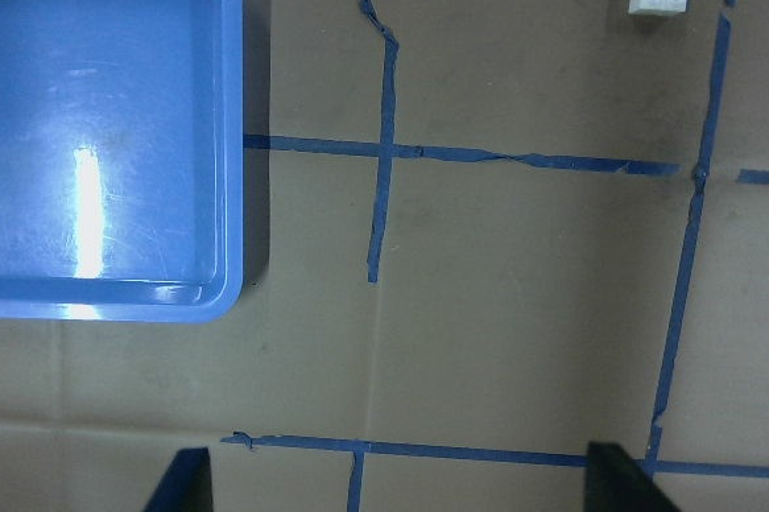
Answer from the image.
- in my own camera frame should I move up or down so I'm pointing straight at the blue tray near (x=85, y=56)
Tell me briefly.
- Up from the camera's view.
- how far forward must the claw go to be level with the blue tray
(Unit: cm) Roughly is fine. Tell me briefly.
- 31 centimeters forward.
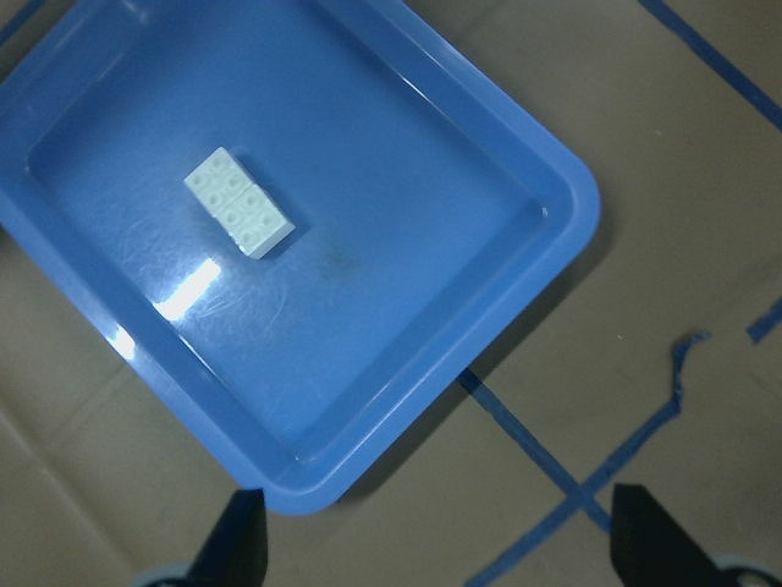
- in my own camera frame should I move up or down so I'm pointing straight at the blue tray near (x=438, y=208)
Tell me briefly.
- Up from the camera's view.
- how far forward must the claw go to be level with the blue tray
(Unit: cm) Roughly is fine. Tell me briefly.
- 20 centimeters forward.
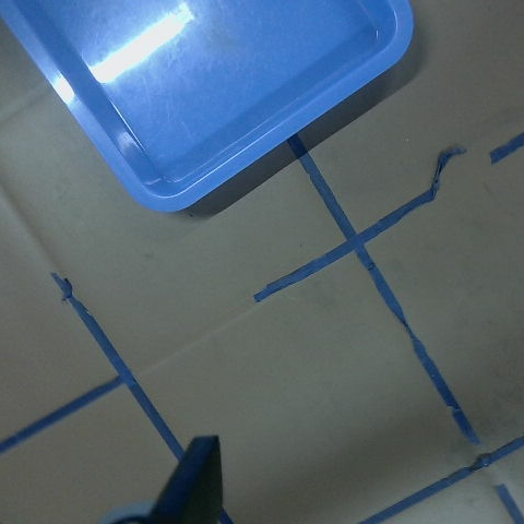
- in my own camera frame should I move up or down so I'm pointing straight at the blue tray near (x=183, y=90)
Tell me briefly.
- Up from the camera's view.
- how far forward must the claw go to be level with the blue tray
(Unit: cm) Roughly is fine. Tell me briefly.
- 29 centimeters forward.
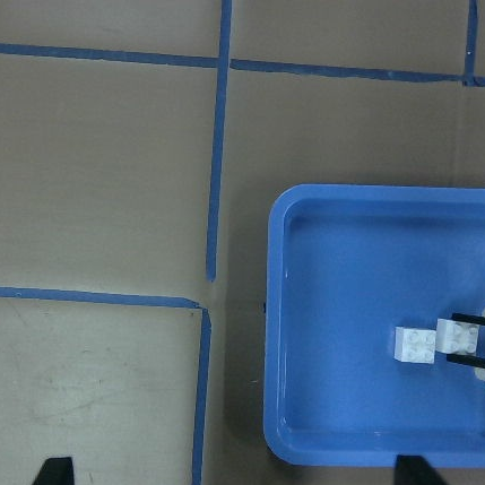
- in my own camera frame should I move up or down so I'm pointing straight at the blue tray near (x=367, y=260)
Tell me briefly.
- Up from the camera's view.
- how far forward must the claw go to be level with the blue tray
(Unit: cm) Roughly is fine. Tell me briefly.
- 37 centimeters forward.
